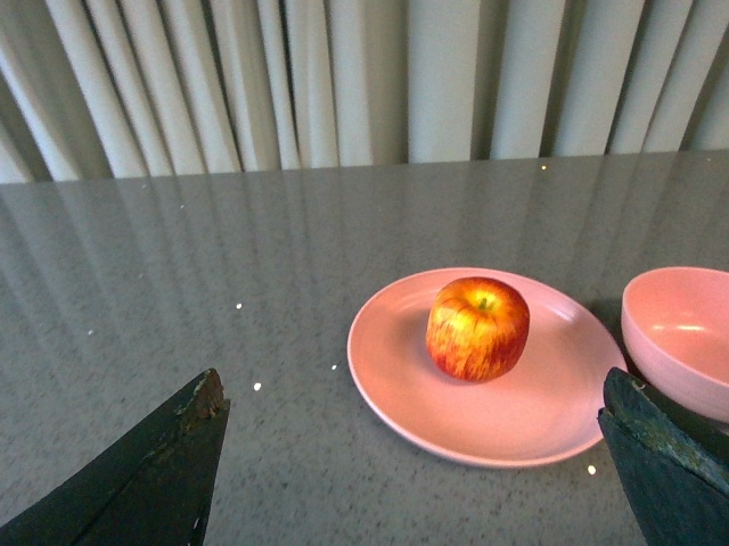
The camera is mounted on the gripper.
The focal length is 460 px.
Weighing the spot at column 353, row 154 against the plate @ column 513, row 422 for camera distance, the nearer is the plate @ column 513, row 422.
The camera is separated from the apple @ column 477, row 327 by 29.0cm.
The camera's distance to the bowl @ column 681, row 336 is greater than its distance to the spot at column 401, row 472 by 8.2cm.
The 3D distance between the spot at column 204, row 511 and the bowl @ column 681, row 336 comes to 39.1cm.
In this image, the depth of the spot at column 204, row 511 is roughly 9.1cm.
